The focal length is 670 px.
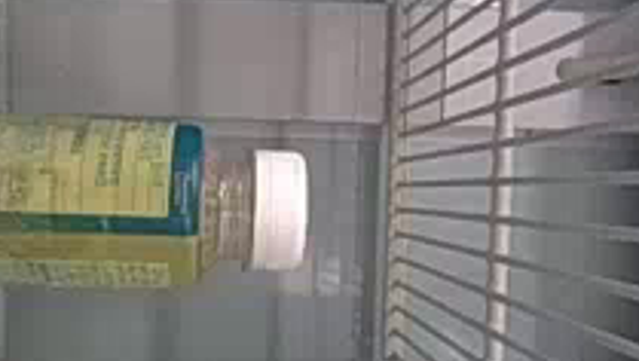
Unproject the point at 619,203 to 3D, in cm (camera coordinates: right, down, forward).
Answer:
(21.9, 1.8, 51.9)

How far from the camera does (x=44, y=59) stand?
449 mm

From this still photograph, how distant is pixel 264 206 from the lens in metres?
0.206

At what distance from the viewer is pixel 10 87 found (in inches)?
17.56

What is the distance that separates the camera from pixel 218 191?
203mm

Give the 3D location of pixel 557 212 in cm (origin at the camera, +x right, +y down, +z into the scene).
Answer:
(17.4, 2.5, 51.5)

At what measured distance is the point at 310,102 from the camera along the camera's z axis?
0.476 meters

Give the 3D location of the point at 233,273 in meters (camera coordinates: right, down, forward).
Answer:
(-0.064, 0.070, 0.488)

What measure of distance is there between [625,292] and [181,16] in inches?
13.76

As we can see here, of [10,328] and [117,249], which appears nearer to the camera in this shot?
[117,249]

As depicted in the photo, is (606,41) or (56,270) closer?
(56,270)

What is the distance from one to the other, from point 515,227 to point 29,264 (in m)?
0.397

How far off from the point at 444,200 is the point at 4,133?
37.5 centimetres

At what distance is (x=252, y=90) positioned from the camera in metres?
0.471

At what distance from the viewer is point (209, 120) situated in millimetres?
472

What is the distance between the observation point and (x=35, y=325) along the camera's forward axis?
0.459 meters

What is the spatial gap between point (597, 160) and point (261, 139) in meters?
0.248

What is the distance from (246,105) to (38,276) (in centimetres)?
28.7

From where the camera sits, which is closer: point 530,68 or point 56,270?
point 56,270

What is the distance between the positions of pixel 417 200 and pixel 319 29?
14.9 centimetres

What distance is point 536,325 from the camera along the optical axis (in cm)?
51.4
